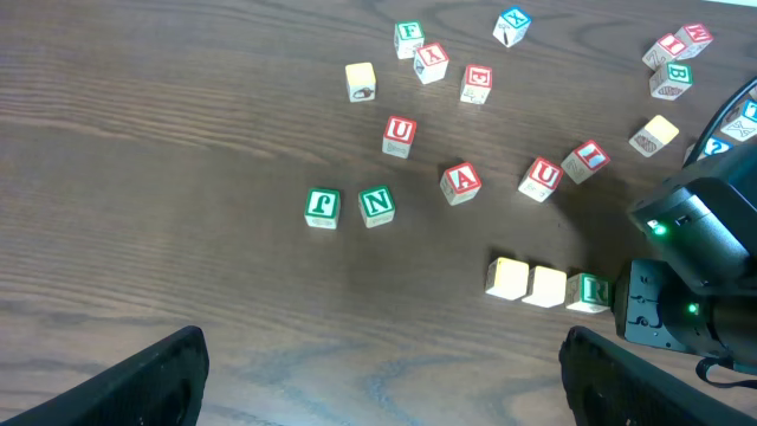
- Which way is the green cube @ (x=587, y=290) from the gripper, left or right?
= right
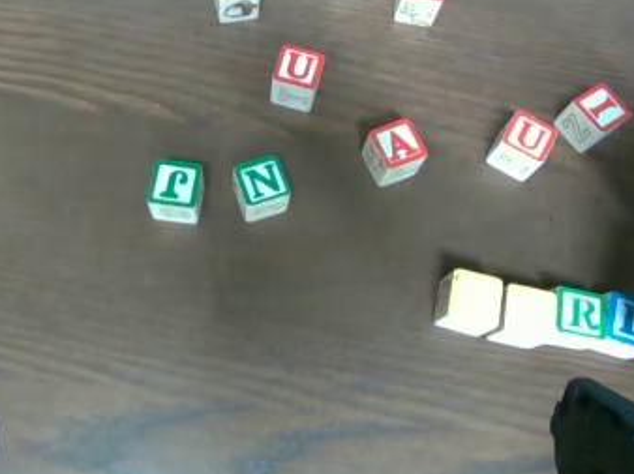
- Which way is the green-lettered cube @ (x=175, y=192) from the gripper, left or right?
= left
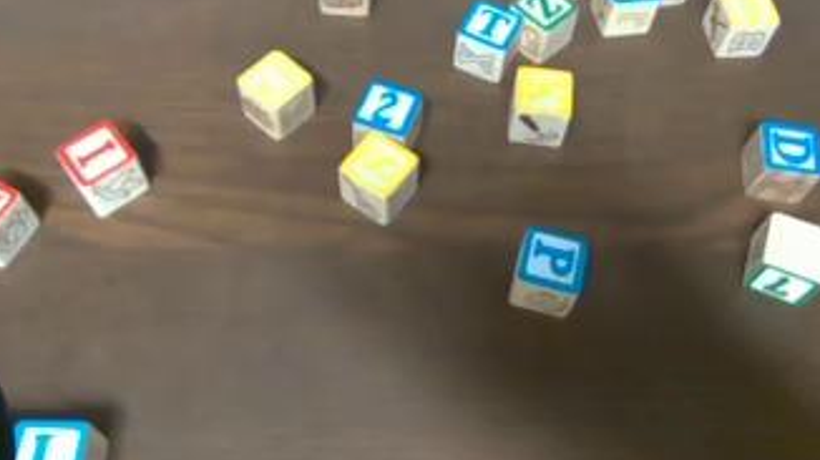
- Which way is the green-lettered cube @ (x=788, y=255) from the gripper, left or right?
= right
